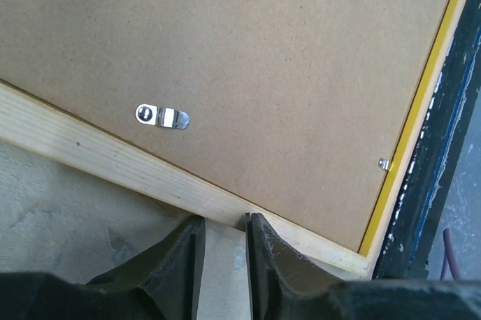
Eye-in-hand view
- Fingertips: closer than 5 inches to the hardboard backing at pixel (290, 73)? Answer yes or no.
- yes
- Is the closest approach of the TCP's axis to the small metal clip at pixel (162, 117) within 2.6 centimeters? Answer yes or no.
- no
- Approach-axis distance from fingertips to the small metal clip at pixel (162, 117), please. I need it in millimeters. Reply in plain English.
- Along the gripper's pointing direction, the small metal clip at pixel (162, 117) lies ahead of the fingertips by 22 millimeters.
